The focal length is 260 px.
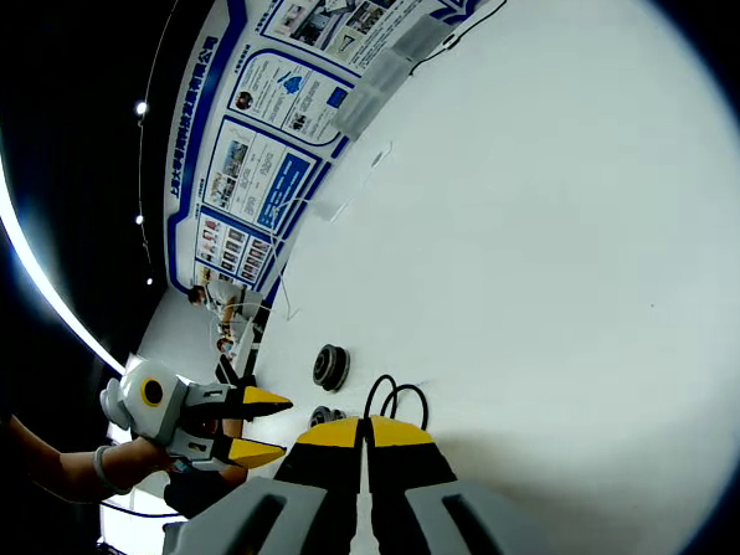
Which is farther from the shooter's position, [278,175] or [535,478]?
[278,175]

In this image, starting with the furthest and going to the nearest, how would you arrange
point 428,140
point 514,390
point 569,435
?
point 428,140 → point 514,390 → point 569,435

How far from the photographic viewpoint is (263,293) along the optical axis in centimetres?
372.2

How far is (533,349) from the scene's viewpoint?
0.306 feet

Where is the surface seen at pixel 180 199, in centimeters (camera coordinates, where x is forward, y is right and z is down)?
(244.8, -225.0, -97.9)

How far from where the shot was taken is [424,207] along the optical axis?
0.779 ft

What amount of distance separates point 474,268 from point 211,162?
2.841 metres

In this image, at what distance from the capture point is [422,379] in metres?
0.144

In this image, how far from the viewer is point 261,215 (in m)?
2.659

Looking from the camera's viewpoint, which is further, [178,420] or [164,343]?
[164,343]

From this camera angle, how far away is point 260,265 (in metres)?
3.273

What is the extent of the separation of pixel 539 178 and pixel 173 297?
5056 mm

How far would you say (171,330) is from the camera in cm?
340.3

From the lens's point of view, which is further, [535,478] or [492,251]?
[492,251]

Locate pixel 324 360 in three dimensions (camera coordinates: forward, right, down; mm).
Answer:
(229, -41, 76)

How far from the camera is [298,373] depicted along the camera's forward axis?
0.347 metres

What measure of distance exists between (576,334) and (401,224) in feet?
0.683

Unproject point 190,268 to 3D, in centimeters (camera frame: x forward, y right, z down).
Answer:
(337.9, -276.6, -17.6)

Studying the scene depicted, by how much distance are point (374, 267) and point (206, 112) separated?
8.449 ft

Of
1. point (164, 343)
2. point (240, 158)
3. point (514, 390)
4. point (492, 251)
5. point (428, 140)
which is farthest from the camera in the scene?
point (164, 343)

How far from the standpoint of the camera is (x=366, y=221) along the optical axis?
371 mm

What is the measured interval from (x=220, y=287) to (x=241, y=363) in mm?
747

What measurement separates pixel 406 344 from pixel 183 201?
337.3cm
